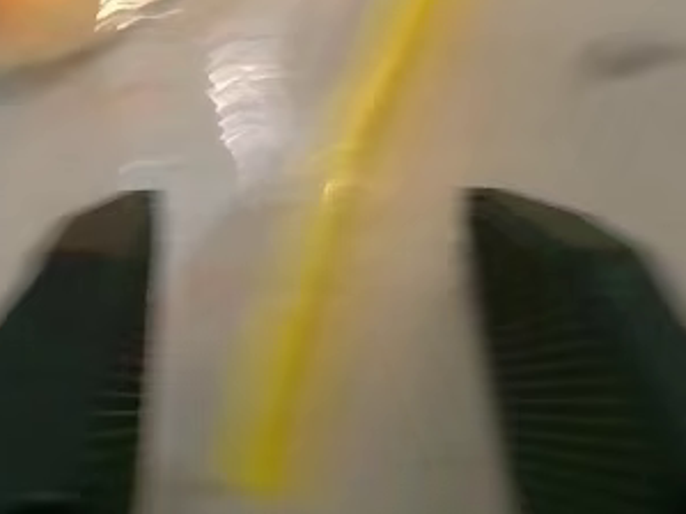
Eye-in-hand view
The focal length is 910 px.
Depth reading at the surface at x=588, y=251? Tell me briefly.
The surface at x=588, y=251 appears at a camera distance of 88mm.
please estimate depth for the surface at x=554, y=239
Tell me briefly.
The range from the camera to the surface at x=554, y=239 is 92mm.
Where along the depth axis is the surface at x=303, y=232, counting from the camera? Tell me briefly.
The estimated depth of the surface at x=303, y=232 from the camera is 118mm.
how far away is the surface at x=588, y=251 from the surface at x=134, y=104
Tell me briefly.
Measured in 3D, the distance from the surface at x=134, y=104 to the surface at x=588, y=251 is 85mm.
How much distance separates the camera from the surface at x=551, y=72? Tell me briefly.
Looking through the camera, the surface at x=551, y=72 is about 115mm away.
